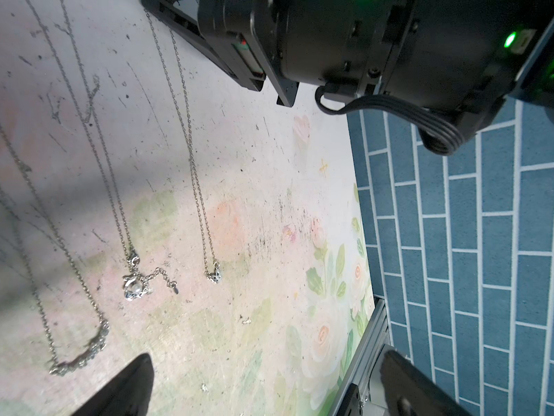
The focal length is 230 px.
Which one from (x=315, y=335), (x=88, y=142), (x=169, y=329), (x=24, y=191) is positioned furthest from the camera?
(x=315, y=335)

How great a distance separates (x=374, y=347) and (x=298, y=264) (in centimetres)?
33.6

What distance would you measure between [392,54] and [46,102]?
163mm

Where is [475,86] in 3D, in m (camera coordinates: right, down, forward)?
(0.073, -0.042, 0.093)

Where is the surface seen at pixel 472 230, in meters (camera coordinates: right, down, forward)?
(0.330, 0.036, 0.406)

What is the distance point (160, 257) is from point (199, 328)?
0.063m

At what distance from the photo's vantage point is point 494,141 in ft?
1.181

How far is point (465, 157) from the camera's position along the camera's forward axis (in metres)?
0.383

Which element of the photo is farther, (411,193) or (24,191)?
(411,193)

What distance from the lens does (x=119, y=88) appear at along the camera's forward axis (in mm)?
142

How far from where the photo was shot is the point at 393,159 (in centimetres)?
44.4

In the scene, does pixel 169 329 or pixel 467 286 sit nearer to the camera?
pixel 169 329

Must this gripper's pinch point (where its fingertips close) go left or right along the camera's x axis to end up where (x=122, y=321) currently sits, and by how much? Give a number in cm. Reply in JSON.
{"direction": "left", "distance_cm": 9.1}

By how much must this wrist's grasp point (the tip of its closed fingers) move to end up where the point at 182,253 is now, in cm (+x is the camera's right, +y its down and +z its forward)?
(-6.6, -2.4, 7.6)

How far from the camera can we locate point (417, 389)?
2.70 inches

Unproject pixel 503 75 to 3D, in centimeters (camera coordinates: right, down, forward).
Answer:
(7.9, -4.3, 8.8)

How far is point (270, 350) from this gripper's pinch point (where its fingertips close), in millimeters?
168

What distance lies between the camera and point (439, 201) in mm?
421

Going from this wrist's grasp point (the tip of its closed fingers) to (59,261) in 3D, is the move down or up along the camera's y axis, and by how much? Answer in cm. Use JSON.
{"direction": "up", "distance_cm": 3.0}

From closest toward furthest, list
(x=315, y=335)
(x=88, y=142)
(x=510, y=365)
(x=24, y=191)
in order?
(x=24, y=191)
(x=88, y=142)
(x=315, y=335)
(x=510, y=365)

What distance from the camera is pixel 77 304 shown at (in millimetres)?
118

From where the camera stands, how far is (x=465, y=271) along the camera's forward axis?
0.430 metres

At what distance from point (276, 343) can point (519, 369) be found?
19.67 inches

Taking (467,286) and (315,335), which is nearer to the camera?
(315,335)

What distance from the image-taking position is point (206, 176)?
0.187m

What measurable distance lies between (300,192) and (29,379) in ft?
0.842

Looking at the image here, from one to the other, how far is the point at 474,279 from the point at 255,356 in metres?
0.428
